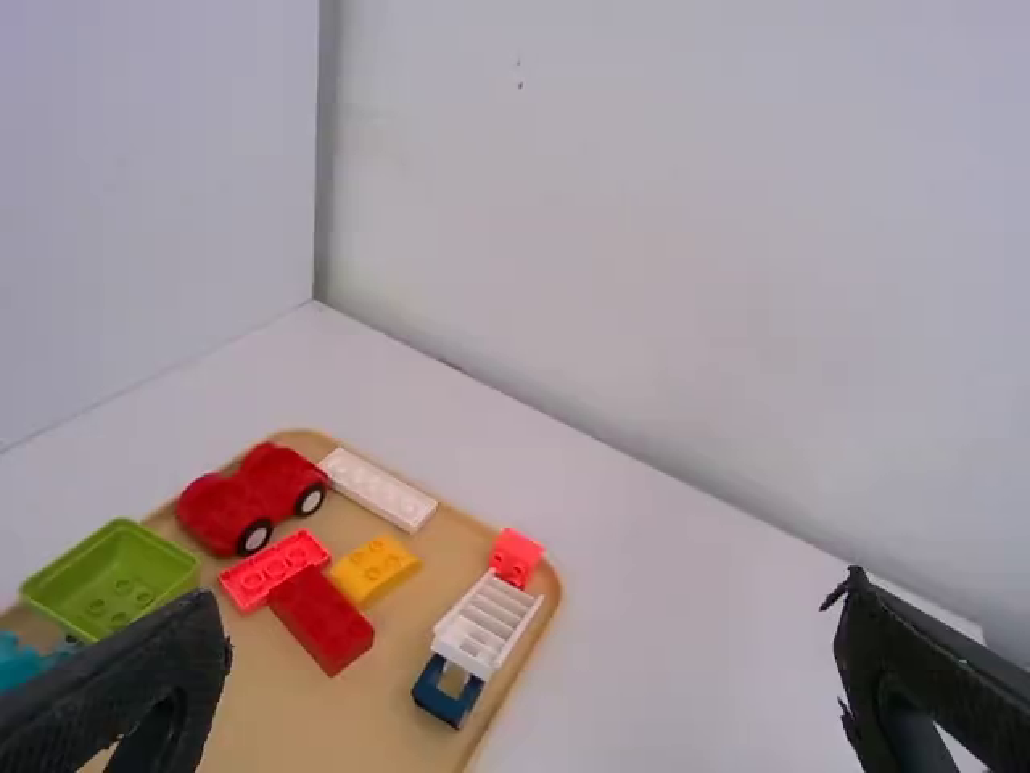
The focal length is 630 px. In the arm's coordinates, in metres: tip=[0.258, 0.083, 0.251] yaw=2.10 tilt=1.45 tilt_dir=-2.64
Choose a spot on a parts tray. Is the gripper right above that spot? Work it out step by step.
Parts tray: at (288, 712)
Spot straight below the gripper: below the picture
Gap right in the picture ≈ -0.074 m
Gap up in the picture ≈ 0.135 m
Picture right, in the arm's axes = (cos(yaw), sin(yaw)) = (cos(2.10), sin(2.10)) = (-0.505, 0.863)
Picture up, in the arm's axes = (-sin(yaw), cos(yaw)) = (-0.863, -0.505)
Move = gap right * picture right + gap up * picture up = -0.074 * (-0.505, 0.863) + 0.135 * (-0.863, -0.505) = (-0.079, -0.132) m
Target = tip + move = (0.258, 0.083) + (-0.079, -0.132) = (0.179, -0.049) m
Length of the move = sqrt((-0.079)^2 + (-0.132)^2) = 0.154 m
Lined up (within 0.02 m)? 0.154 >= 0.02, so no
